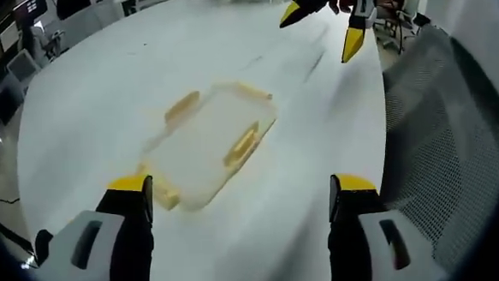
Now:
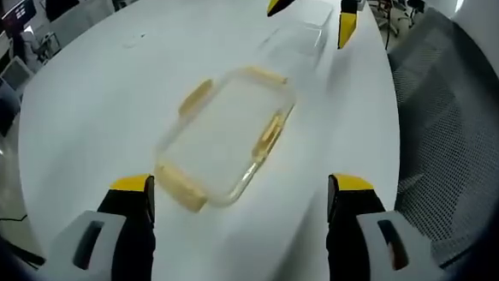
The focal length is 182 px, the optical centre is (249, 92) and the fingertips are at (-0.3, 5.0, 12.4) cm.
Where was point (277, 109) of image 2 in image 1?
[254, 123]
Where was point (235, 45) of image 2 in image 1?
[229, 60]
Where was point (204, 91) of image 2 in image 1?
[190, 102]
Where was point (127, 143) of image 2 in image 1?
[117, 144]
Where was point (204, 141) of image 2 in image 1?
[185, 148]
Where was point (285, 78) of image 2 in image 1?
[270, 94]
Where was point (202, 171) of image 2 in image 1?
[180, 175]
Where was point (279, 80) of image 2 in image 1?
[264, 96]
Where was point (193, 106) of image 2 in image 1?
[179, 115]
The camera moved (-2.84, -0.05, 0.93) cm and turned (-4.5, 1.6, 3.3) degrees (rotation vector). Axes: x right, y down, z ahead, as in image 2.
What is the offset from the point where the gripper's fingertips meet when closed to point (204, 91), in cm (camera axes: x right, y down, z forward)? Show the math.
Same point in image 1: (190, 102)
Lens distortion: too large to triangulate
Depth ≈ 22.2 cm
Right of the camera = (x - centre x) × depth / focal length = (204 - 249) × 22.2 / 182 = -5.5 cm
Down from the camera = (y - centre y) × depth / focal length = (91 - 92) × 22.2 / 182 = -0.1 cm
From the fingertips = (right, down, depth) - fingertips = (-5.5, -0.1, 22.2) - (-0.3, 5.0, 12.4) = (-5.2, -5.1, 9.8) cm
Between the fingers? no
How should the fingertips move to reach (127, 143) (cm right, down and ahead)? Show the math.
Same point in image 1: (117, 144)
Lens distortion: too large to triangulate
Depth ≈ 19.2 cm
Right of the camera ≈ -15.8 cm
Down from the camera ≈ 6.7 cm
From the fingertips = (right, down, depth) - fingertips = (-15.8, 6.7, 19.2) - (-0.3, 5.0, 12.4) = (-15.5, 1.7, 6.8) cm
Between the fingers? no
